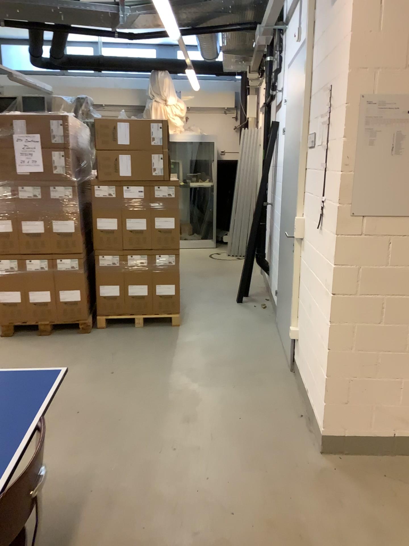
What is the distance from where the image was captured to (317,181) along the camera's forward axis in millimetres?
2775

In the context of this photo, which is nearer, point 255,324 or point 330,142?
point 330,142

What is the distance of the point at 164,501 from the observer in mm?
2098

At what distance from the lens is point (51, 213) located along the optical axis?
390 centimetres

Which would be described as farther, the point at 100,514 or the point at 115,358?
the point at 115,358

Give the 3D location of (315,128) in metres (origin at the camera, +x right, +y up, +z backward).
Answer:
(0.69, 0.86, -2.80)

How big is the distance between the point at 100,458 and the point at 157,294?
2047 millimetres

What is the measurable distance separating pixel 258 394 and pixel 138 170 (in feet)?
7.09

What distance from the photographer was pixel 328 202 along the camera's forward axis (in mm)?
2256

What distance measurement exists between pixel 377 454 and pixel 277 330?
1813mm

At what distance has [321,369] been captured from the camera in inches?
93.3

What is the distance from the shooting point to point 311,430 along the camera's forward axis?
2633mm

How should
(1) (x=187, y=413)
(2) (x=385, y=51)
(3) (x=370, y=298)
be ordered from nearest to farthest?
(2) (x=385, y=51), (3) (x=370, y=298), (1) (x=187, y=413)

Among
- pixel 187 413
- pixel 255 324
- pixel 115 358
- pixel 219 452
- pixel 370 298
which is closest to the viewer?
pixel 370 298

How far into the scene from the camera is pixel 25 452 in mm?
1232

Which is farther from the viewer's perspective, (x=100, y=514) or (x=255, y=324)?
(x=255, y=324)

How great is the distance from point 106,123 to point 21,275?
149cm

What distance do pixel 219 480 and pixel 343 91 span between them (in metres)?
1.92

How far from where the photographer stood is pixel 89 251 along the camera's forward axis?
4.03 m

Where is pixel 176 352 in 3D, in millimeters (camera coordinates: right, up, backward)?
(-222, -700, -3750)

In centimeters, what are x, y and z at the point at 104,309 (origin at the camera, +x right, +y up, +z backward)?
(-92, -39, -420)

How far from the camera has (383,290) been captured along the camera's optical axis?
2.22 m

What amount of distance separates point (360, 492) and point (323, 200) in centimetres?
147
